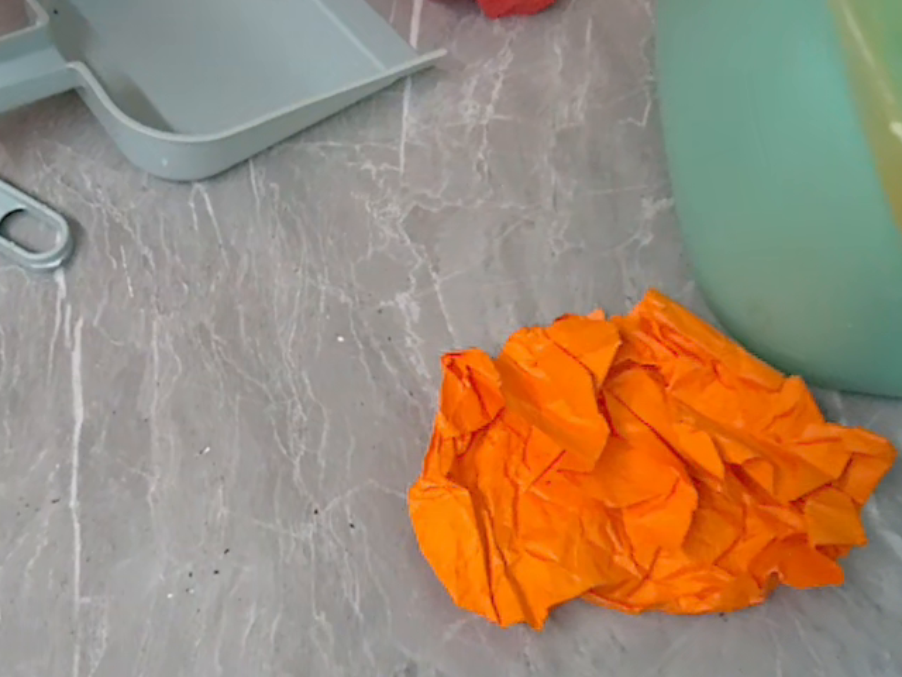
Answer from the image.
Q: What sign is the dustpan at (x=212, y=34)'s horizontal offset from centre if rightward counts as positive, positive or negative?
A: negative
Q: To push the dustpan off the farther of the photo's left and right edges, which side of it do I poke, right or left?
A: left
